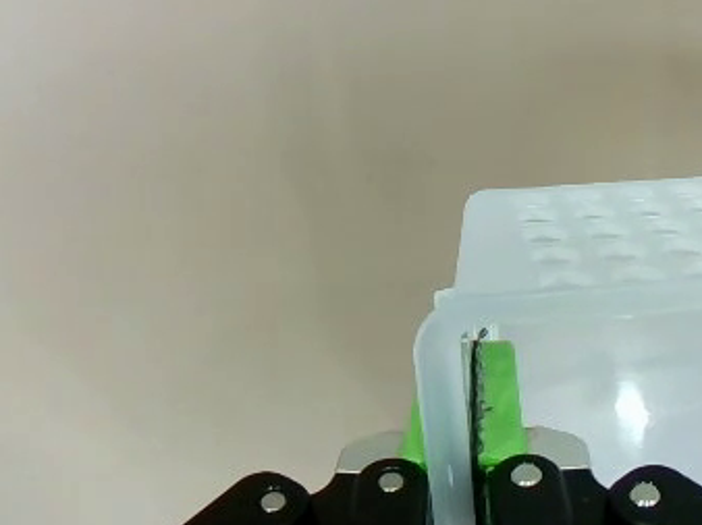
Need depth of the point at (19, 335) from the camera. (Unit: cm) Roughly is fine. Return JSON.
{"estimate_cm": 34}
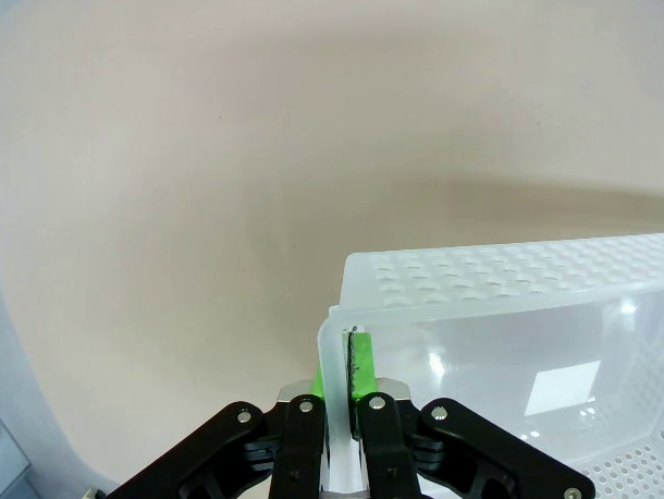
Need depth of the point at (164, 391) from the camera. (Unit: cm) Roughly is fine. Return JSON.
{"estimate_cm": 32}
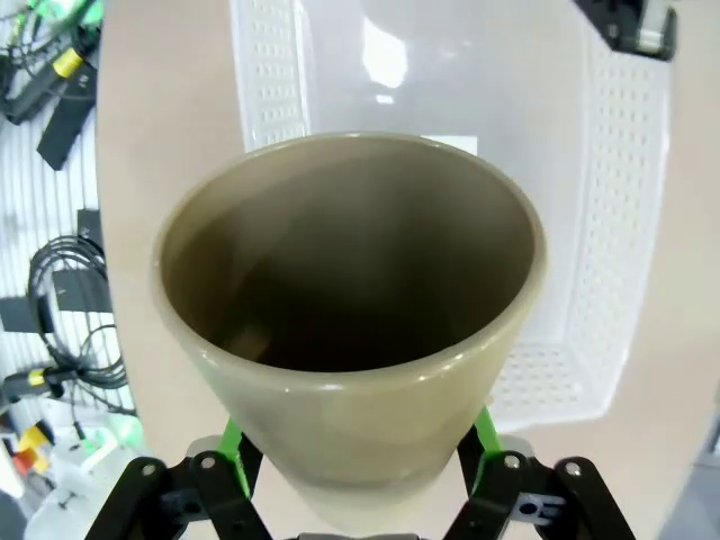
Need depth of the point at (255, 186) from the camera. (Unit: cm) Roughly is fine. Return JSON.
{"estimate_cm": 11}
